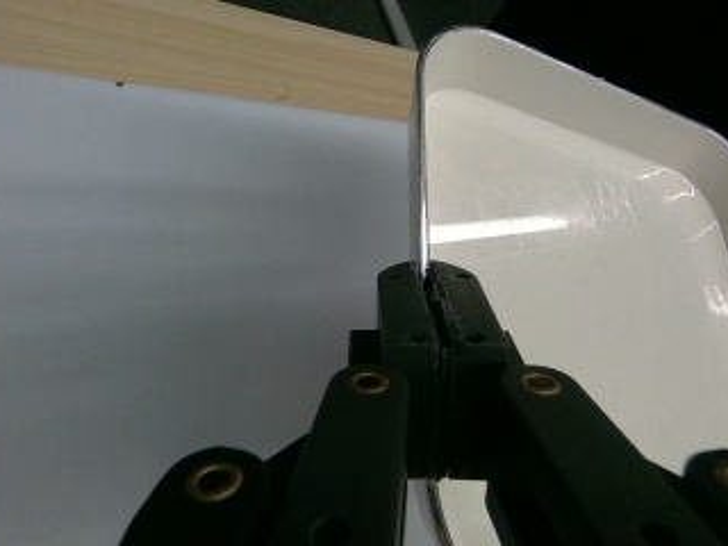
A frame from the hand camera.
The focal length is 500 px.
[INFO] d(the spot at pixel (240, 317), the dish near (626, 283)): 14.6 centimetres
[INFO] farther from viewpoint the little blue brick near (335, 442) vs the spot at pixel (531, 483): not in this picture
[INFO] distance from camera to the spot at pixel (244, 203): 22.0 centimetres
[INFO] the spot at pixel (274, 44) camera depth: 30.9 centimetres
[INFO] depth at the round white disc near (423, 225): not in view
